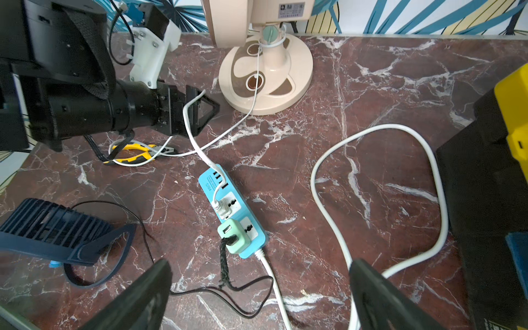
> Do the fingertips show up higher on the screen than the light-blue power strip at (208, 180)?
No.
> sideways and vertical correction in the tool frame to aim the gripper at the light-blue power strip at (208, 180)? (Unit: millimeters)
You'd move 97 mm to the left and 92 mm down.
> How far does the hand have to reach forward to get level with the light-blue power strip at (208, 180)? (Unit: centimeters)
The light-blue power strip at (208, 180): 22.7 cm.
